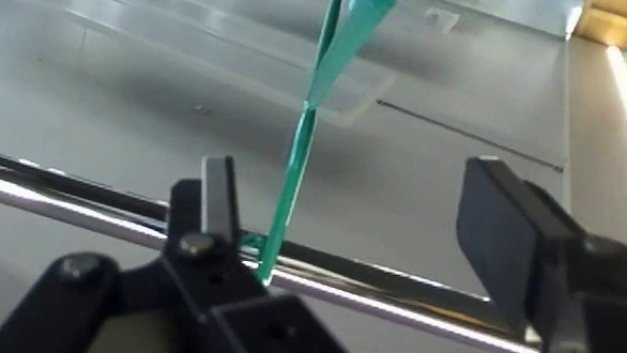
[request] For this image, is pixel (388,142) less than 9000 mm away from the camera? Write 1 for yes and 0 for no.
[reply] 1
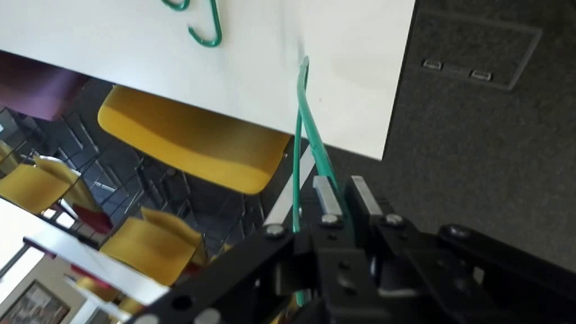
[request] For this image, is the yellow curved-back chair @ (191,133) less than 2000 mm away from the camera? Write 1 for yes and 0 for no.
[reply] 1
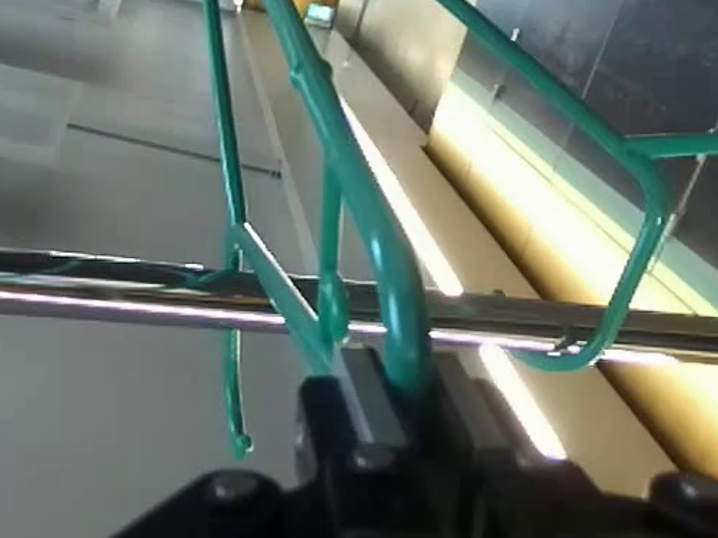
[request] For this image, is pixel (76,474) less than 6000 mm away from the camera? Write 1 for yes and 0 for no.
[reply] 1
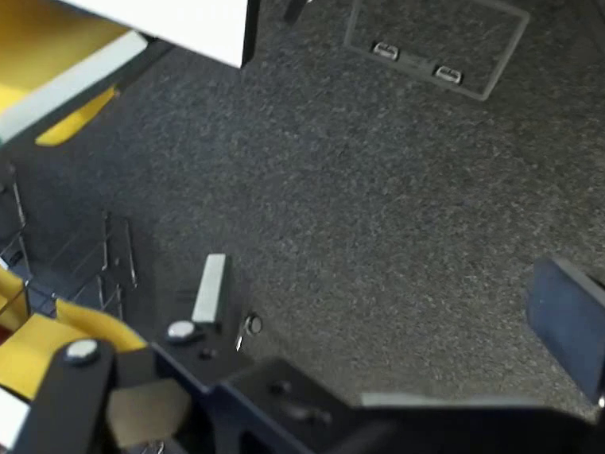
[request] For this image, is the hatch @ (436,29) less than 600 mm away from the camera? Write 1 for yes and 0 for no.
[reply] 0
